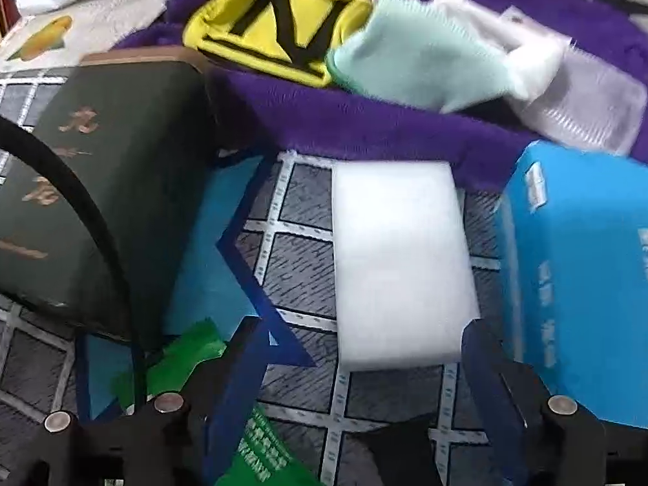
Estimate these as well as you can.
- Moving the blue tissue pack at column 607, row 275 away from the photo's centre by pulling: which side is the puller on, left or right?
a. right
b. left
- a
- Left or right: which direction should I push the blue tissue pack at column 607, row 275 to close its gap with the photo's centre line?
a. left
b. right
- a
